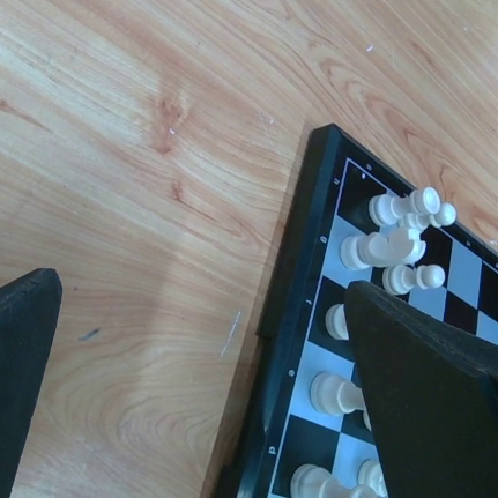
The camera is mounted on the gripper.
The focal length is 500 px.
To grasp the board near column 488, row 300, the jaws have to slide right.
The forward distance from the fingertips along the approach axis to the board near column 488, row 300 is 81 millimeters.
